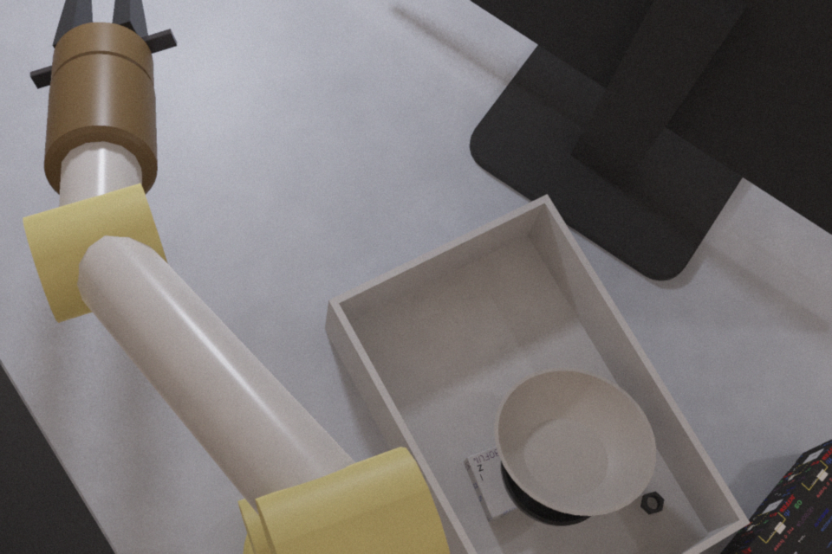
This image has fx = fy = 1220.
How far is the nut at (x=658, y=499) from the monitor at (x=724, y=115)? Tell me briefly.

The straight-line distance between the nut at (x=658, y=499) and the monitor at (x=724, y=115) is 31.1 centimetres.

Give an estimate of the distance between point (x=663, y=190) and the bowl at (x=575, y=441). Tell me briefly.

The bowl at (x=575, y=441) lies at a distance from point (x=663, y=190) of about 26.0 centimetres.

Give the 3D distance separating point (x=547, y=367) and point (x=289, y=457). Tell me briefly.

From point (x=547, y=367) to point (x=289, y=457) it is 51.5 centimetres.

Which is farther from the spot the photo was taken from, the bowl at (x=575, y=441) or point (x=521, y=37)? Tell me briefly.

Between the bowl at (x=575, y=441) and point (x=521, y=37), the one lying at greater depth is point (x=521, y=37).

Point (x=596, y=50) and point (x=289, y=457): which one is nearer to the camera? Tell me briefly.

Of point (x=596, y=50) and point (x=289, y=457), the camera is closer to point (x=289, y=457).

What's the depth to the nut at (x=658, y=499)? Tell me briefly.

The range from the camera to the nut at (x=658, y=499) is 98.6 centimetres.

